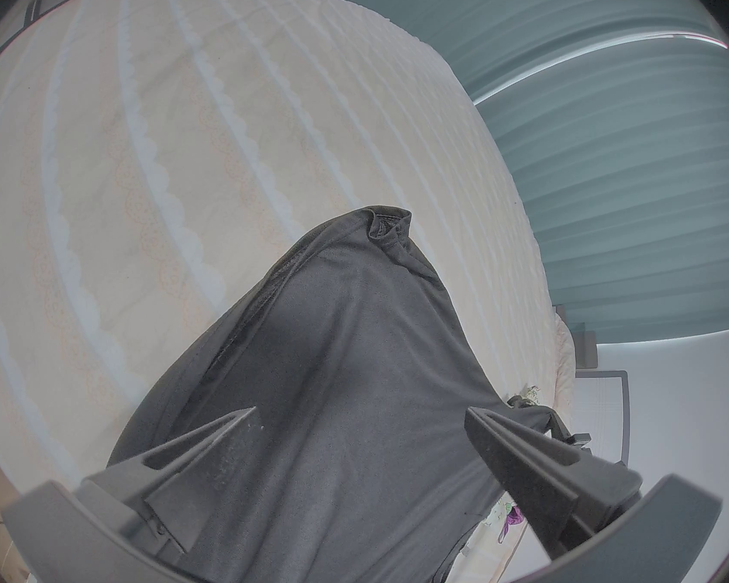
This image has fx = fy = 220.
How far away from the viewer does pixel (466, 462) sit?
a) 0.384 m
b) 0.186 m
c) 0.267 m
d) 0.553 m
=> c)
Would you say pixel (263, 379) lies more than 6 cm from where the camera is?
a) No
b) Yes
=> b)
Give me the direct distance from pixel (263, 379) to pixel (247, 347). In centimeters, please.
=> 2.3 cm.
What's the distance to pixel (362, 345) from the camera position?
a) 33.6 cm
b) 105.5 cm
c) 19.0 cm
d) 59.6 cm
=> c)
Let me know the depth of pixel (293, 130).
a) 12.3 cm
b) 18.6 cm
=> b)
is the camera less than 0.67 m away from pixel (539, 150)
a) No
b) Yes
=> a)
